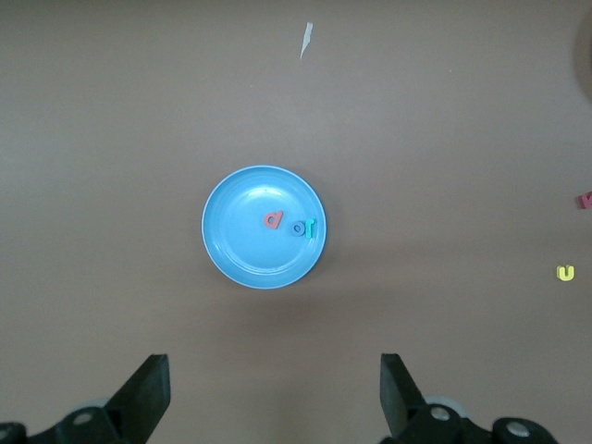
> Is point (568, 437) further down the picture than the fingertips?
yes
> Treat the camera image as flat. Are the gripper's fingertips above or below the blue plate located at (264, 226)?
below
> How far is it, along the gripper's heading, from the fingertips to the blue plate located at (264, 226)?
420 millimeters
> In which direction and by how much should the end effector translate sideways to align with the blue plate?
left 47 millimeters
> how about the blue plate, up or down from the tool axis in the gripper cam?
up
